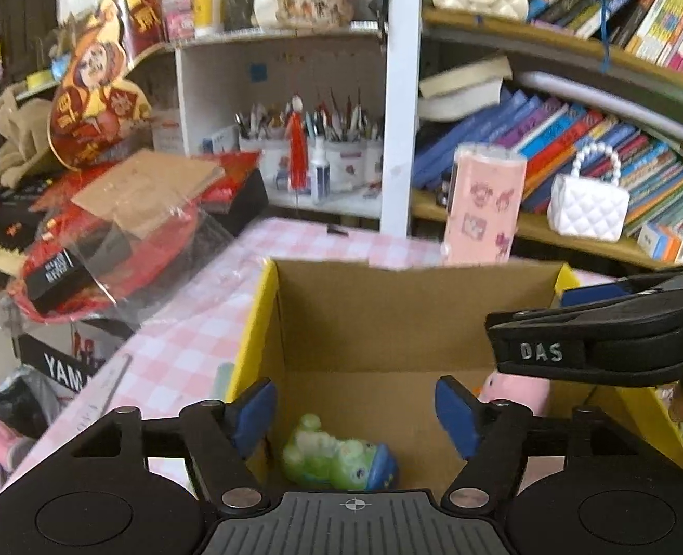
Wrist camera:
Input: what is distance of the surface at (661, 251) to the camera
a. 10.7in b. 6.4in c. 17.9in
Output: c
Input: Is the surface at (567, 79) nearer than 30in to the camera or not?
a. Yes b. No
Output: a
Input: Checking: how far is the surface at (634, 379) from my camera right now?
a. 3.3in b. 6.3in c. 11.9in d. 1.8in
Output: a
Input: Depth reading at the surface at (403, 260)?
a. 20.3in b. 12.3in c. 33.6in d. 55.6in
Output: a
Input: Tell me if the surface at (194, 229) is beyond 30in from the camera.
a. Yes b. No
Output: b
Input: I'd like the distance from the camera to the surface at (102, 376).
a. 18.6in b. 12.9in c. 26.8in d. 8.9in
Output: b
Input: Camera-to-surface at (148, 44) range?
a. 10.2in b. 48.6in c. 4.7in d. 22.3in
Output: d
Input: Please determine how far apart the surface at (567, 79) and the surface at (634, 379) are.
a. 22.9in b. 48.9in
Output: a
